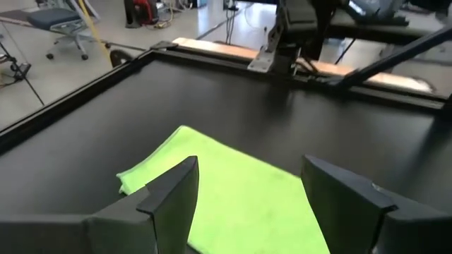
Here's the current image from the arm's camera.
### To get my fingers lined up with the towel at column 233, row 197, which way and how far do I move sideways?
Left: 0.003 meters.

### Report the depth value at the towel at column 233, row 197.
Around 0.297 meters.

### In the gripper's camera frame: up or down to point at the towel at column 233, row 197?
Down.

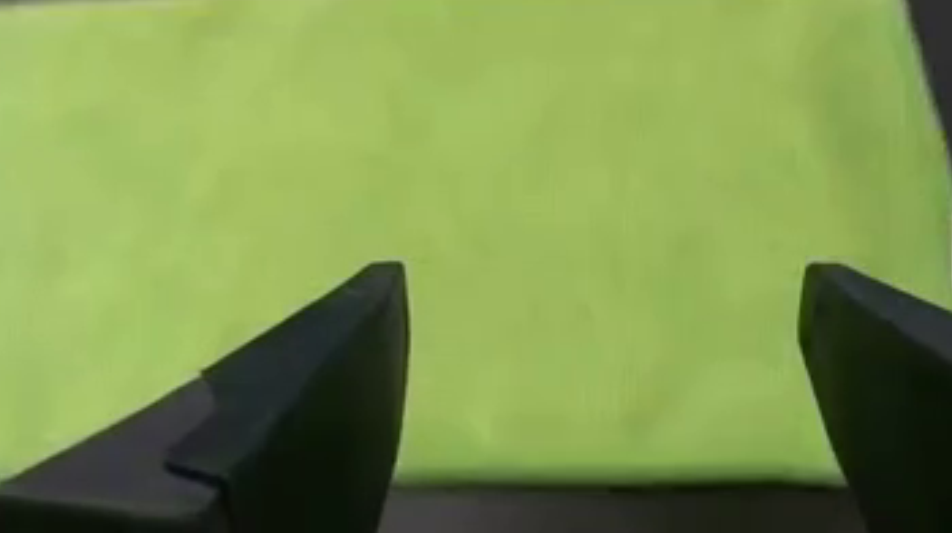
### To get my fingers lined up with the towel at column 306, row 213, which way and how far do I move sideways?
Left: 0.073 meters.

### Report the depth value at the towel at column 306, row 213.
Around 0.246 meters.

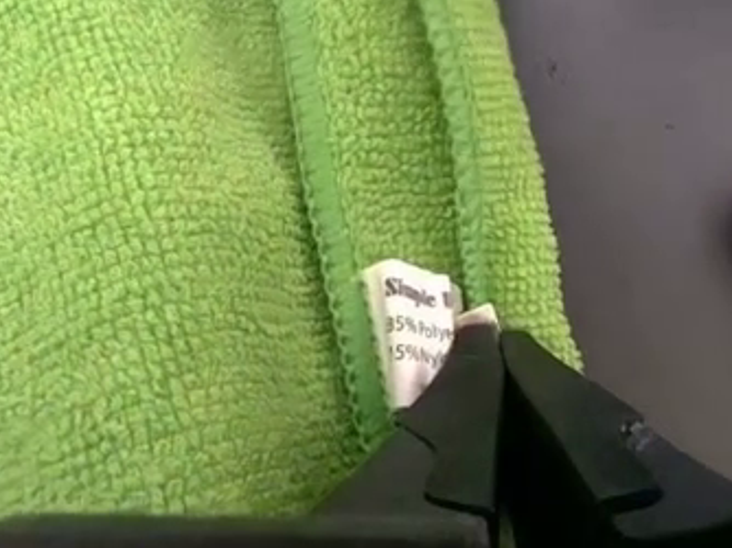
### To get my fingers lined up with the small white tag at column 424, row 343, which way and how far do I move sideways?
Left: 0.011 meters.

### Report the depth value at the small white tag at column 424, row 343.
Around 0.101 meters.

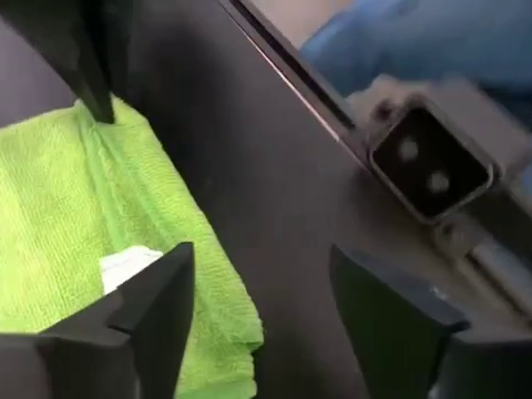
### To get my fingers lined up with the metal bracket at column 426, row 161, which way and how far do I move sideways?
Right: 0.066 meters.

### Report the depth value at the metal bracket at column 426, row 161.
Around 0.141 meters.

